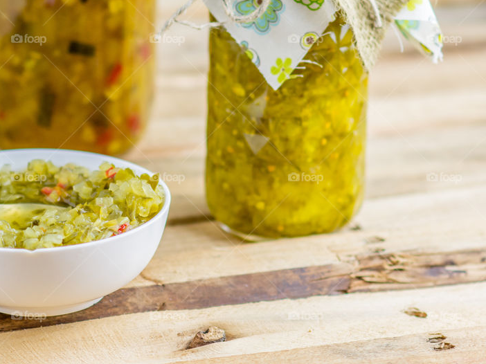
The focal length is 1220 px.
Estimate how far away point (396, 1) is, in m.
0.516
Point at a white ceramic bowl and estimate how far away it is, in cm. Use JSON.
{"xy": [35, 267], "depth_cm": 46.3}
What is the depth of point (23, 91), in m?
0.607
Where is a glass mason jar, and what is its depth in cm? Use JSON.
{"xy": [286, 138], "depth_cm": 53.3}
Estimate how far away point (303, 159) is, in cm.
53.6
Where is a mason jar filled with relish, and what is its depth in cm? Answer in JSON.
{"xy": [294, 39], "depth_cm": 50.6}
